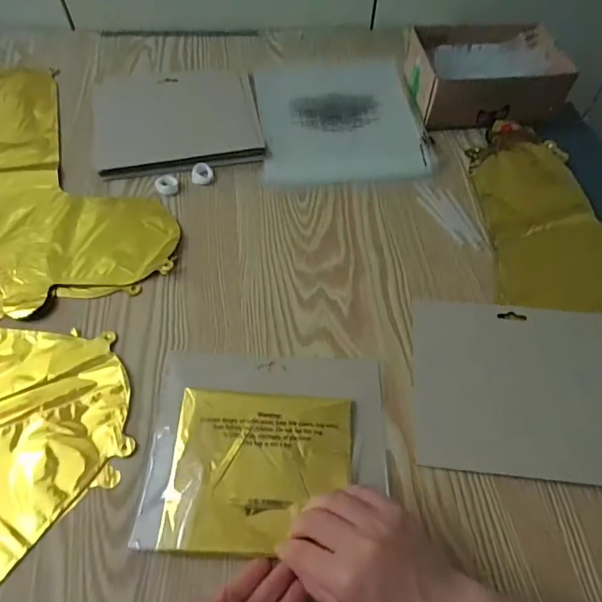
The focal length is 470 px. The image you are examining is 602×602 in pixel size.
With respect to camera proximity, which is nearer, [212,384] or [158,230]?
[212,384]

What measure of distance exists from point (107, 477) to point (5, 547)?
8.0 cm

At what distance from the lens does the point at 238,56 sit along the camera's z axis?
692 millimetres

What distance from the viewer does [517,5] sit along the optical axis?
76.9 centimetres

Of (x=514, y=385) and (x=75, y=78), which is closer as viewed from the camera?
(x=514, y=385)

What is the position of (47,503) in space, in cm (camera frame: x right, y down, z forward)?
(-19.6, 15.6, 36.0)

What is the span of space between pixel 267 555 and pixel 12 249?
1.295 feet

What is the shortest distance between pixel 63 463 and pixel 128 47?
0.61 metres

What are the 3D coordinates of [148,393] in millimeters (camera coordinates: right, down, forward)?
(-134, 81, 409)

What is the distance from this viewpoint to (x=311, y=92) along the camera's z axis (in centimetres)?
64.7

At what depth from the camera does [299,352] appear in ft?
1.44

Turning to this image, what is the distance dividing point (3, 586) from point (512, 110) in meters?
0.72

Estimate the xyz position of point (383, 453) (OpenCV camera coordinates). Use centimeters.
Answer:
(6.8, 12.7, 38.7)

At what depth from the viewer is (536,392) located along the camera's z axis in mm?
535

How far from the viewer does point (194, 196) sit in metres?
0.54

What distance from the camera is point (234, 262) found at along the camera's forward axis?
0.49 metres

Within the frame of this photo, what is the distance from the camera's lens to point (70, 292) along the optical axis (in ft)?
1.53

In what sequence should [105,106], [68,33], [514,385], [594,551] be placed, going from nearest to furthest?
[594,551] → [514,385] → [105,106] → [68,33]

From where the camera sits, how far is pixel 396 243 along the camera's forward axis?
1.687 feet

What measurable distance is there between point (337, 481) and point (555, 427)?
11.22 inches

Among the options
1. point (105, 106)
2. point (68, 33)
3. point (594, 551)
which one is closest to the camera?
point (594, 551)

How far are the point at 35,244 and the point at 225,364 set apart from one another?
250 mm

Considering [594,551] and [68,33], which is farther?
[68,33]
